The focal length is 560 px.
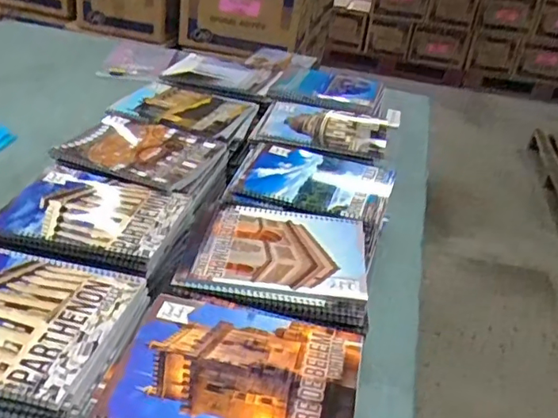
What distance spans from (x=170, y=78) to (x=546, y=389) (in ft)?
5.263

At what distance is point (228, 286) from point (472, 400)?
143.1cm

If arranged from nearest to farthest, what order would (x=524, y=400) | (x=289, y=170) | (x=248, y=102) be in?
(x=289, y=170)
(x=248, y=102)
(x=524, y=400)

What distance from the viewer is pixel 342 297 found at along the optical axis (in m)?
0.565

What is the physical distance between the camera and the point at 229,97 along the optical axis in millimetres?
1012

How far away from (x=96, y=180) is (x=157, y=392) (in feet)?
1.164

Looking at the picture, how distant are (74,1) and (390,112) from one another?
1.452 meters

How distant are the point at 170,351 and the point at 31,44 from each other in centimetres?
109.1

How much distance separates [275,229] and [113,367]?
0.851 feet

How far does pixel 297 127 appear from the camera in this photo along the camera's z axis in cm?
91.7

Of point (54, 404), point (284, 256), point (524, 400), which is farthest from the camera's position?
point (524, 400)

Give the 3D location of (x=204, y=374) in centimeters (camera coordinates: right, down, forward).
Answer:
(-6.1, 13.7, 46.2)

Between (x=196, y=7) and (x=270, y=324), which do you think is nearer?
(x=270, y=324)

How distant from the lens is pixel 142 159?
31.11 inches

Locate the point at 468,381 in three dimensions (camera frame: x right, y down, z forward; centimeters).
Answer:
(60.3, 55.2, 178.3)

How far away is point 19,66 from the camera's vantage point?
1297 mm

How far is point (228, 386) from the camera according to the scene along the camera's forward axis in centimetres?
45.5

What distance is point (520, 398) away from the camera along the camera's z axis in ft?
5.941

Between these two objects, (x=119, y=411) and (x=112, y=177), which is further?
(x=112, y=177)

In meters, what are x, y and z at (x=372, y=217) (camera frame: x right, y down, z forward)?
(0.119, 0.011, 0.709)

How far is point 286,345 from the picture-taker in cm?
50.0

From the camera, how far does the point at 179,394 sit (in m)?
0.445

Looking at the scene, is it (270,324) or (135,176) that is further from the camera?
(135,176)
